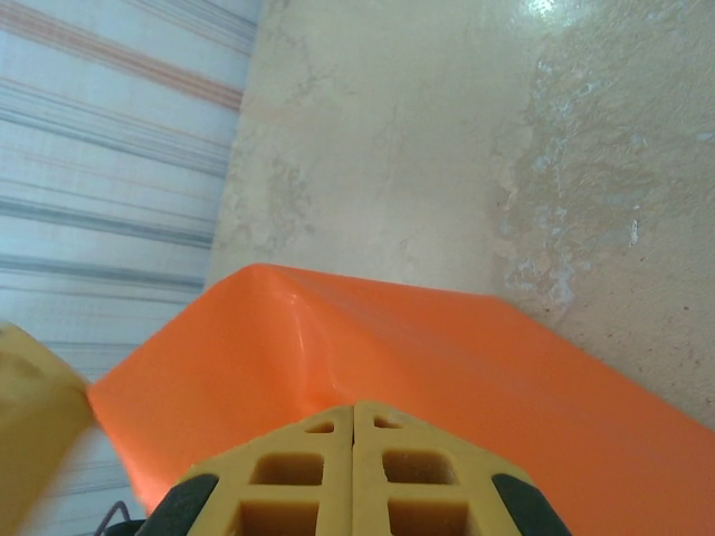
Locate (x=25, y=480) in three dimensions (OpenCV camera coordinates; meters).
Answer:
(-0.069, 0.045, 0.092)

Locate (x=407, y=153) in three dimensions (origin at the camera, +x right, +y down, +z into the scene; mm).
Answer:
(40, -85, 334)

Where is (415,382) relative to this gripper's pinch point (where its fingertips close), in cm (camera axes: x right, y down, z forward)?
(1.8, 0.2, 4.2)

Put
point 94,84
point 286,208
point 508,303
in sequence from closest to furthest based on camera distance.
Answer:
point 508,303 < point 286,208 < point 94,84

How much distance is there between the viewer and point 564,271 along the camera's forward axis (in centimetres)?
22.4

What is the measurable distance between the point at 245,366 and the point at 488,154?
20.5 cm

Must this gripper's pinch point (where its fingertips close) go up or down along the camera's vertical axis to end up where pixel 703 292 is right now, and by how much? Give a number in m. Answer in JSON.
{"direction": "up", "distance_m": 0.023}

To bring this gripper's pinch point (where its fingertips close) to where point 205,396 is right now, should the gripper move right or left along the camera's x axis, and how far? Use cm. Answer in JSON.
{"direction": "left", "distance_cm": 4.4}

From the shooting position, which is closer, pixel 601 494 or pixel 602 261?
pixel 601 494

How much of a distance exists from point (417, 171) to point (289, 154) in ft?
0.71

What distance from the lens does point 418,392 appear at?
0.13 m

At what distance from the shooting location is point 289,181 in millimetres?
484

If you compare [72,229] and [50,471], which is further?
[72,229]

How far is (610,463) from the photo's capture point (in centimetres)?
14.0

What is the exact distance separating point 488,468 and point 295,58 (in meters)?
0.54

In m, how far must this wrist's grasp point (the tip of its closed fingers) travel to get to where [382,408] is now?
0.01

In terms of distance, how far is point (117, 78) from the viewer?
0.59 meters

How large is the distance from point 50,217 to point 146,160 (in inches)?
5.70

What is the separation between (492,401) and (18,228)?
64.2cm

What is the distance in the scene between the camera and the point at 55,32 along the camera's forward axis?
0.54 meters

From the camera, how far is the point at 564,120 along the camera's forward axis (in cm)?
23.5

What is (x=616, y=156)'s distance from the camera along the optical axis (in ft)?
0.69

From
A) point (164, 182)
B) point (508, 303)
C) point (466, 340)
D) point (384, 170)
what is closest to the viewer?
point (466, 340)

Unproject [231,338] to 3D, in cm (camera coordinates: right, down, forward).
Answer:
(-4.0, 2.4, 14.5)

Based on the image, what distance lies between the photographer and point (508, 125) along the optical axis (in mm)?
263

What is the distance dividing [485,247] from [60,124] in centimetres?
57.2

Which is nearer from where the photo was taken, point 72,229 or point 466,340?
point 466,340
